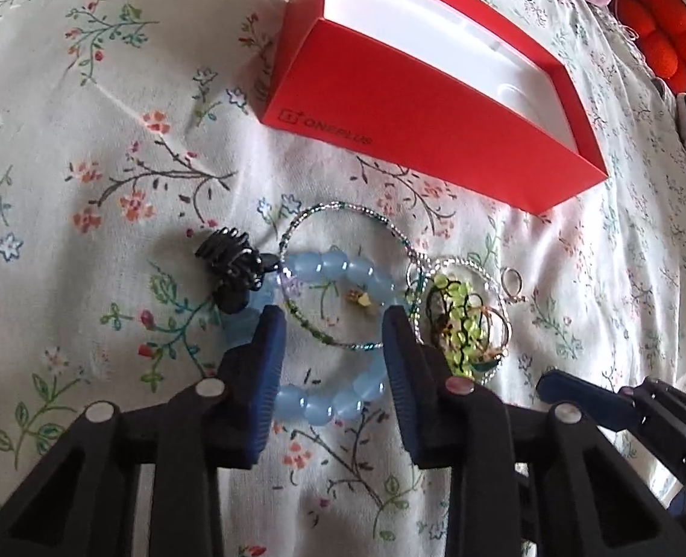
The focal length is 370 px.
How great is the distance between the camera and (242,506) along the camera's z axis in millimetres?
104

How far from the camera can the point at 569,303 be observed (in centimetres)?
20.7

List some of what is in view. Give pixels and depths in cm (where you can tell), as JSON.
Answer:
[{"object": "bed", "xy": [46, 117], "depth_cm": 9.3}, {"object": "blue bracelet", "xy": [330, 400]}, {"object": "red box", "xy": [426, 129], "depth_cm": 13.9}]

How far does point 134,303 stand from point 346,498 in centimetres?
10.2

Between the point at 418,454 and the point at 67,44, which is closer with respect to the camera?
the point at 418,454

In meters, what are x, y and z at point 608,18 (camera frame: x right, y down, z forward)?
(0.581, -0.518, 0.486)

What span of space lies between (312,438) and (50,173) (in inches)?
5.12

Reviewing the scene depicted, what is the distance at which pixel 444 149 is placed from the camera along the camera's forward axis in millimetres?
151

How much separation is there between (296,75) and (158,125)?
0.054m

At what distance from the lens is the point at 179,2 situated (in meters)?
0.123

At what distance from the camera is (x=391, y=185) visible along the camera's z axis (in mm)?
159

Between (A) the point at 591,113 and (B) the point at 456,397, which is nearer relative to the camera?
(B) the point at 456,397

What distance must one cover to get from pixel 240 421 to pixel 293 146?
0.356ft

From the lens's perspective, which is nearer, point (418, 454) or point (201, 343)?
point (418, 454)

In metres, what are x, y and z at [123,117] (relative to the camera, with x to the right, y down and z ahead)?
(-0.080, -0.056, 0.108)

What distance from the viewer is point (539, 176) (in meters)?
0.168

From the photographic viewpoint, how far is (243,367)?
0.090 metres

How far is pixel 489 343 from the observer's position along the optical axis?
0.558 ft
